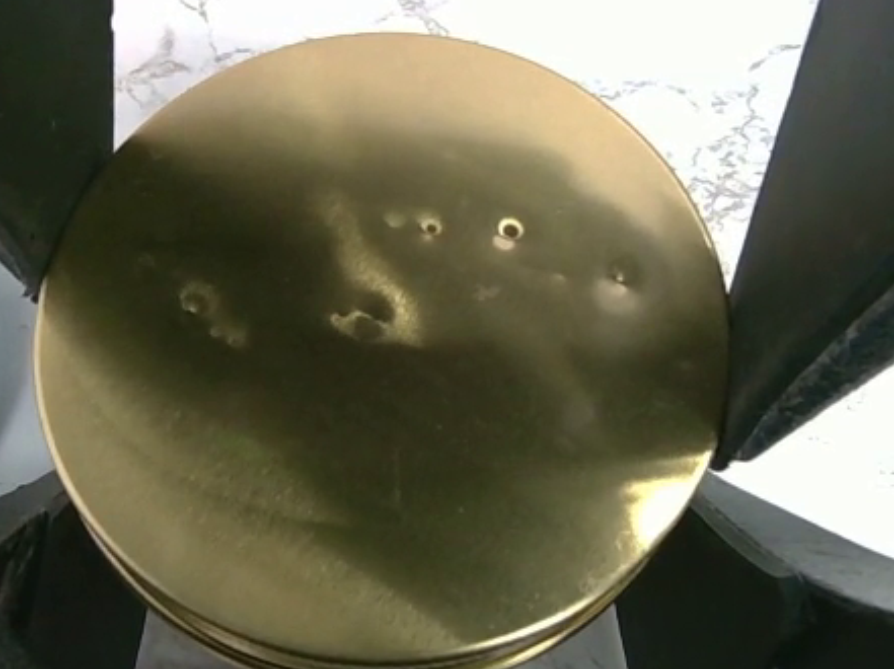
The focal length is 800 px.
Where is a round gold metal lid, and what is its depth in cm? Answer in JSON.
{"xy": [382, 325], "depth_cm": 9.0}
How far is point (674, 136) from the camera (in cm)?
18.9
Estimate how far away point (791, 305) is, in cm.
7.4
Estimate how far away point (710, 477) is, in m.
0.109
